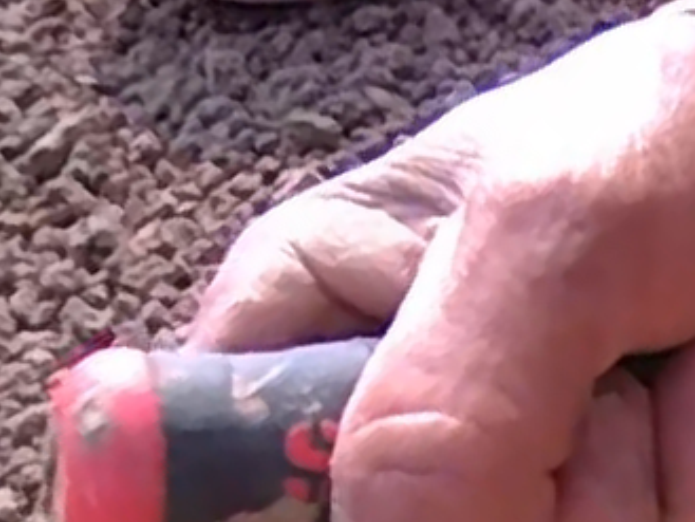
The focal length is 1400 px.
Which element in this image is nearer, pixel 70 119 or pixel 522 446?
pixel 522 446

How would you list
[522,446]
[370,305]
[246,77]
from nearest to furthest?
[522,446]
[370,305]
[246,77]

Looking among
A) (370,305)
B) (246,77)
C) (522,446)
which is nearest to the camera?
(522,446)

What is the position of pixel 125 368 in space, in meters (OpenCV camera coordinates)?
(-0.024, 0.012, 0.166)

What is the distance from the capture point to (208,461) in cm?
16.2

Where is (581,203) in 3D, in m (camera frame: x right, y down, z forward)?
(0.027, -0.007, 0.160)

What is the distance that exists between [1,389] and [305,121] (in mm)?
260

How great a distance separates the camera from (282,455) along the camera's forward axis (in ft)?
0.539

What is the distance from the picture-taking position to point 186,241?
81.4 cm

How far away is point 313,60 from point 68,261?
0.785ft

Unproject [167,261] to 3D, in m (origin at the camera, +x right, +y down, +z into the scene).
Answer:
(-0.096, 0.000, 0.797)

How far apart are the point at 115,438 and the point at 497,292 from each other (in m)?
0.044

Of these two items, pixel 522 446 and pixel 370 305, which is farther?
pixel 370 305

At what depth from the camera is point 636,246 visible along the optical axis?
0.528 ft

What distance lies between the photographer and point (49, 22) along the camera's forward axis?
3.675 ft

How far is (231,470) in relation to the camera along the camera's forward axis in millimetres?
163

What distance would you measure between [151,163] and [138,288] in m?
0.153

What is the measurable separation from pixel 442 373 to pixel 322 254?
0.118 feet

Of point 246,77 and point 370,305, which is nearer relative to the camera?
point 370,305

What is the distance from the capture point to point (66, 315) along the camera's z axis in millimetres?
767

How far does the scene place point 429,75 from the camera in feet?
3.036

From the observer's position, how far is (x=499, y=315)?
15.6cm

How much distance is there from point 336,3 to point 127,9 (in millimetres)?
179
